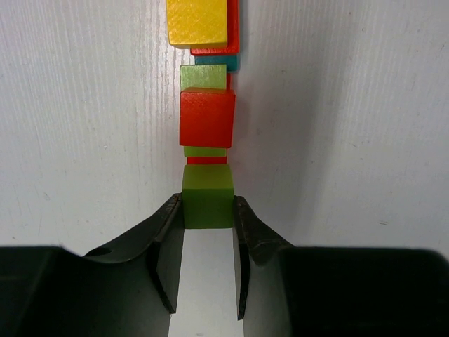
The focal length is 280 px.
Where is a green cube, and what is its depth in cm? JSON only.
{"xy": [208, 186], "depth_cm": 13.5}
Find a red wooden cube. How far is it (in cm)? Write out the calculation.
Pixel: (206, 114)
Edges: (205, 147), (208, 88)
Span in pixels = √((208 − 205)² + (147 − 88)²) = 59 px
Real span ≈ 2.6 cm
Depth = focal length × real span ÷ span in pixels = 280 × 2.6 ÷ 59 = 12.3 cm
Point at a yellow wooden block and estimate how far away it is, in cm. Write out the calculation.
Pixel: (197, 22)
Edges: (168, 24), (226, 24)
Span in pixels = 226 − 168 = 58 px
Real span ≈ 2.4 cm
Depth = focal length × real span ÷ span in pixels = 280 × 2.4 ÷ 58 = 11.6 cm
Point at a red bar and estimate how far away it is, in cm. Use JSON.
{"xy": [233, 48], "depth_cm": 13.7}
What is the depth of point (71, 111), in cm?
18.8
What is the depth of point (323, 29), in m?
0.165
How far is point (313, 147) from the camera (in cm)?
19.1
